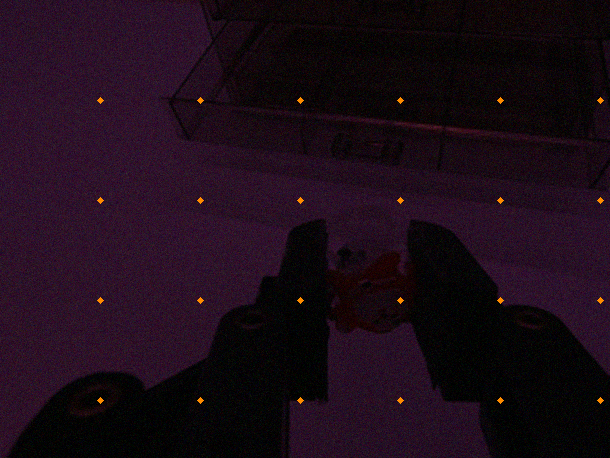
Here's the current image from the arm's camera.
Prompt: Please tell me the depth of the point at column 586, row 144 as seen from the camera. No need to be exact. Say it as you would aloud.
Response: seventeen centimetres

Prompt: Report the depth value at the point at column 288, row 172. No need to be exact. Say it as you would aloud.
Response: twenty-seven centimetres

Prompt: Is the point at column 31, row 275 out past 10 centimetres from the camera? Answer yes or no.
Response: yes

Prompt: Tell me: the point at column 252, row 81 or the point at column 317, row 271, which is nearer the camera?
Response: the point at column 317, row 271

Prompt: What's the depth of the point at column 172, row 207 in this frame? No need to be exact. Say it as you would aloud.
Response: twenty-six centimetres

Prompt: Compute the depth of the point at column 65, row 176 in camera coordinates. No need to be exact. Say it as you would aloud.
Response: twenty-nine centimetres

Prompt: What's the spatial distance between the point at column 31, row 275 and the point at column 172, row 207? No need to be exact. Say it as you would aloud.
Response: eight centimetres

